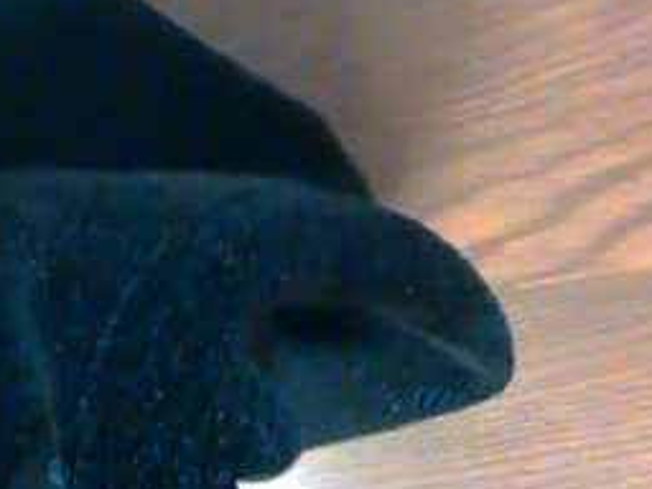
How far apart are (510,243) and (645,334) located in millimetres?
67

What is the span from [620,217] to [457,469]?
133 mm

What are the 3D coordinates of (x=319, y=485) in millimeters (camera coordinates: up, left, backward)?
(-108, 5, -391)

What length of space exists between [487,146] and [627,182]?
0.061 metres

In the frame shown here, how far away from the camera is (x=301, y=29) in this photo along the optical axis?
399 millimetres

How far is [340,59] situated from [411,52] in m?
0.033

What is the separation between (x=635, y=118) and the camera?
40.8 cm

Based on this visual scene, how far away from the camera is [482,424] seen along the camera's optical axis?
397mm

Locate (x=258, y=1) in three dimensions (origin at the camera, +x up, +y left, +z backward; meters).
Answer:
(0.118, 0.033, -0.398)

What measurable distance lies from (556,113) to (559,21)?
4.3cm

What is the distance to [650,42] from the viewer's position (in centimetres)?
41.0

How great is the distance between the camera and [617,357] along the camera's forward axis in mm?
402

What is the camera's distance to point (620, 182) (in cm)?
40.6

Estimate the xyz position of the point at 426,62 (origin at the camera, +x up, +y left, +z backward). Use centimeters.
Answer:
(8.6, -4.5, -40.2)

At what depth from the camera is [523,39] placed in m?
0.406

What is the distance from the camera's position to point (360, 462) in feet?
1.288

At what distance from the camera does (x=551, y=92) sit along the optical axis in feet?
1.331
